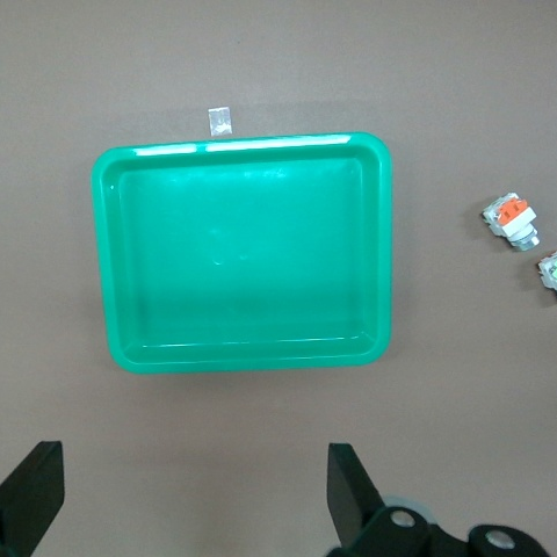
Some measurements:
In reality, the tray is 0.33 m wide.
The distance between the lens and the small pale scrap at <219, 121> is 0.51 m.
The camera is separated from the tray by 0.54 m.
